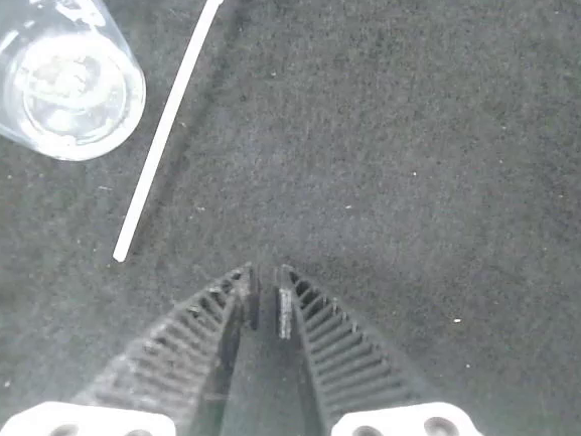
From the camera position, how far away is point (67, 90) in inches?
5.67

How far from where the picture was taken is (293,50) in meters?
0.154

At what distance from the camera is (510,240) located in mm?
156

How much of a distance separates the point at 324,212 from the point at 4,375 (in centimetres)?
11.0

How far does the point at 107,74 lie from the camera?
14.4 cm

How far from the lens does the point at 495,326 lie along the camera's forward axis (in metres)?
0.154

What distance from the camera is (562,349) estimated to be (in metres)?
0.155

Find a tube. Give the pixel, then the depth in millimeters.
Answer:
(168, 115), 151 millimeters

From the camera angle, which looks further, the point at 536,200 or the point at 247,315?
the point at 536,200

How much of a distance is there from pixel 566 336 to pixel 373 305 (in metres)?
0.066

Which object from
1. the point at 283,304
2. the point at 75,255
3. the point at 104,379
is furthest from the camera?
the point at 75,255

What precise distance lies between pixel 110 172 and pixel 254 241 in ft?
0.171

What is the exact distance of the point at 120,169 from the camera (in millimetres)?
149

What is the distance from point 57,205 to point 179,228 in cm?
4.0

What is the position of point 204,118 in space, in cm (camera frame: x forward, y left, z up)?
(15.2, 2.9, 3.3)

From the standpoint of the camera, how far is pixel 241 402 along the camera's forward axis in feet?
0.488

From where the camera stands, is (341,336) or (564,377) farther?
(564,377)

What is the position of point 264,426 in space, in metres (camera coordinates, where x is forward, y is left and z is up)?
(0.149, 0.008, -0.067)
